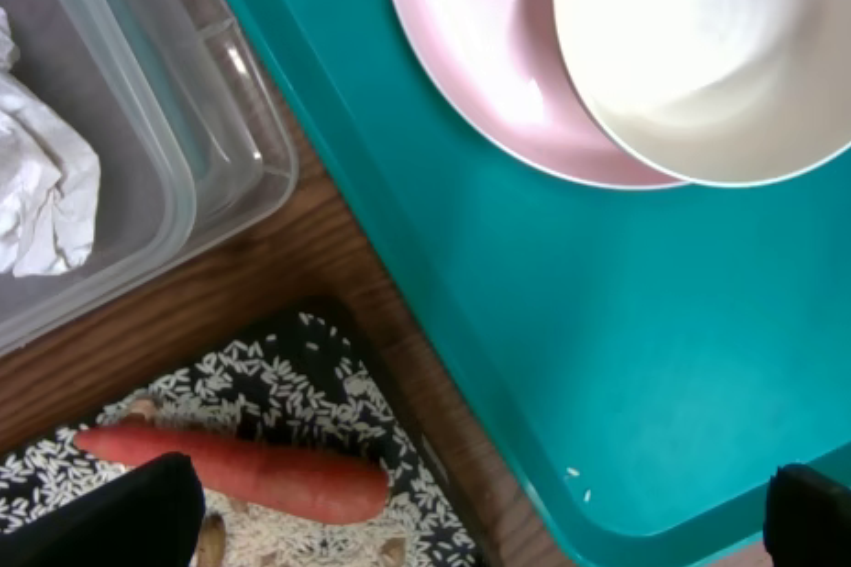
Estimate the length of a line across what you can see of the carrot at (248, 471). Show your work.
Physical span ~ 13.1 cm
Edge pixels: (76, 437), (385, 499)
Span in pixels = sqrt((385 - 76)**2 + (499 - 437)**2) = 315 px
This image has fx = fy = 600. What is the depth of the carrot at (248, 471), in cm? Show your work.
Depth = focal length * physical span / span in pixels = 600 * 13.1 / 315 = 25.0 cm
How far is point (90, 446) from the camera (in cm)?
24.5
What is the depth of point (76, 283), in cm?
24.3
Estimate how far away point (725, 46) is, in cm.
22.7
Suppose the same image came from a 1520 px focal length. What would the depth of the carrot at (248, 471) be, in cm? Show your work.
Depth = focal length * physical span / span in pixels = 1520 * 13.1 / 315 = 63.2 cm
